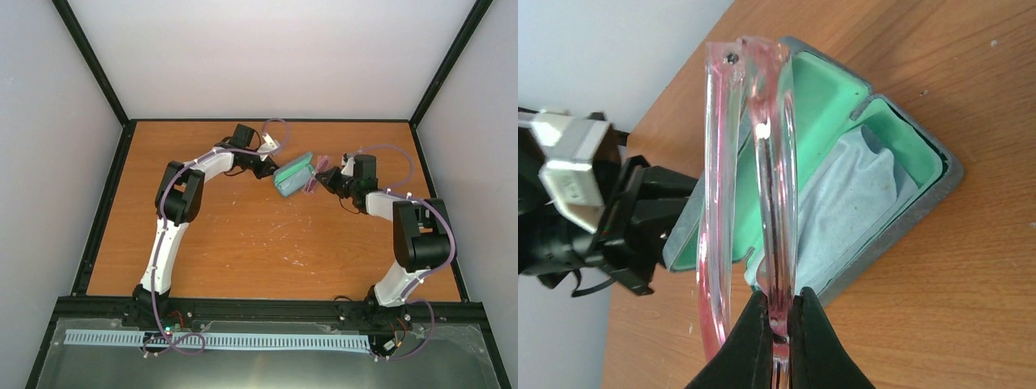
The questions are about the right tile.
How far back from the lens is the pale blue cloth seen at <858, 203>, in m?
roughly 0.173 m
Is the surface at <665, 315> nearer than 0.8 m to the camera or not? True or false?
true
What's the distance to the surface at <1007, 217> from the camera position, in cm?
roughly 13.0 cm
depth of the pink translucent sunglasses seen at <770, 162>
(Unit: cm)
roughly 9.4 cm
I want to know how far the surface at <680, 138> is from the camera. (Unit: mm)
roughly 468 mm
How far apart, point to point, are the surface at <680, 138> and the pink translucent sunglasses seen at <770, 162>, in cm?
roughly 40.6 cm
